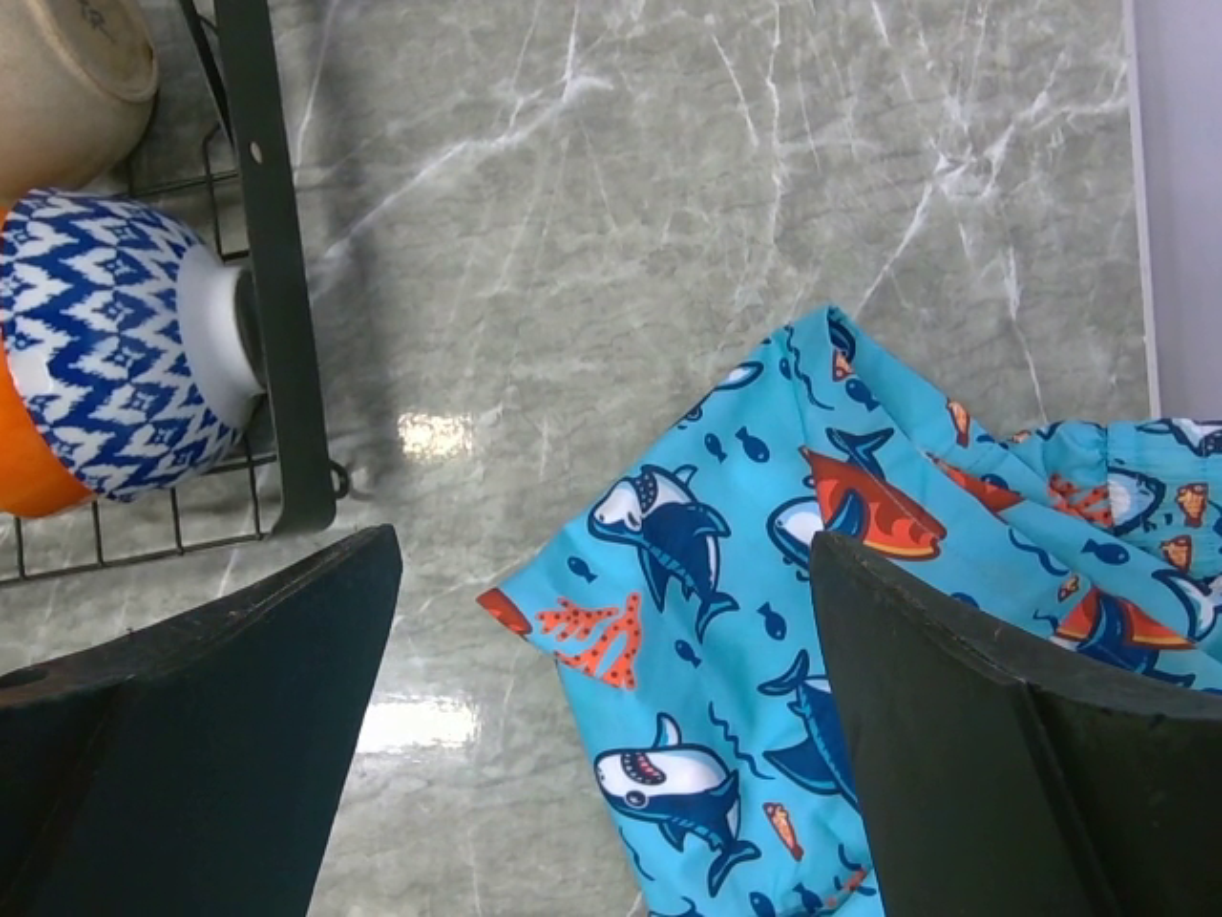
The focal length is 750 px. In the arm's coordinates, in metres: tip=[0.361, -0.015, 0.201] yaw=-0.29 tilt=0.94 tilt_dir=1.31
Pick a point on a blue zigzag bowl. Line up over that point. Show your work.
Blue zigzag bowl: at (134, 373)
Going straight down, the gripper lands at: (636, 522)
Gap right in the image ≈ -0.160 m
Gap up in the image ≈ 0.050 m
Image right, in the arm's axes = (cos(yaw), sin(yaw)) = (cos(-0.29), sin(-0.29)) = (0.958, -0.286)
Image up, in the arm's axes = (-sin(yaw), cos(yaw)) = (0.286, 0.958)
Move = gap right × image right + gap up × image up = -0.160 × (0.958, -0.286) + 0.050 × (0.286, 0.958) = (-0.139, 0.094) m
New position = tip + move = (0.361, -0.015) + (-0.139, 0.094) = (0.222, 0.079) m
Length of the move = √((-0.139)² + 0.094²) = 0.168 m
Lined up before the move (within 0.02 m)? 0.168 ≥ 0.02, so no
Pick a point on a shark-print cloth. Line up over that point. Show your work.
Shark-print cloth: at (1075, 530)
Going straight down, the gripper lands at: (636, 522)
Gap right in the image ≈ 0.166 m
Gap up in the image ≈ -0.003 m
Image right, in the arm's axes = (cos(yaw), sin(yaw)) = (cos(-0.29), sin(-0.29)) = (0.958, -0.286)
Image up, in the arm's axes = (-sin(yaw), cos(yaw)) = (0.286, 0.958)
Move = gap right × image right + gap up × image up = 0.166 × (0.958, -0.286) + (-0.003) × (0.286, 0.958) = (0.158, -0.050) m
New position = tip + move = (0.361, -0.015) + (0.158, -0.050) = (0.519, -0.065) m
Length of the move = √(0.158² + (-0.050)²) = 0.166 m
Lined up before the move (within 0.02 m)? 0.166 ≥ 0.02, so no
